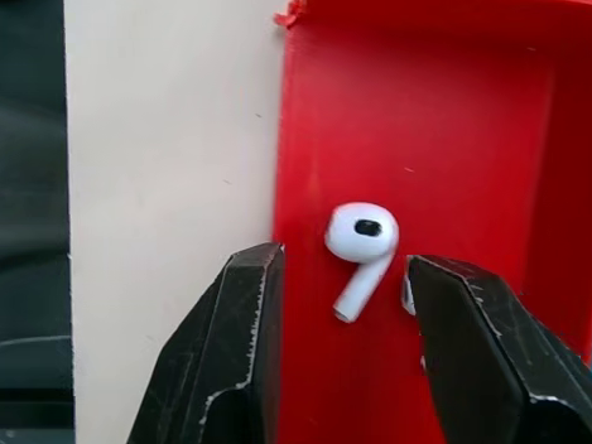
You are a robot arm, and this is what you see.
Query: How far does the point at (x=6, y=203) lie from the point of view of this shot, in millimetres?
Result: 267 millimetres
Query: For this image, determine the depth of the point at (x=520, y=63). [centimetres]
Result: 12.2 centimetres
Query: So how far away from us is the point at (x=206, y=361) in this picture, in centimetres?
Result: 6.4 centimetres
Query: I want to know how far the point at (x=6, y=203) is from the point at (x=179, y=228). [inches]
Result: 7.3 inches
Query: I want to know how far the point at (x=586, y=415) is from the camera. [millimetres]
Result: 59 millimetres
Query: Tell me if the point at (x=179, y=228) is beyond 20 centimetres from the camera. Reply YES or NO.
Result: NO
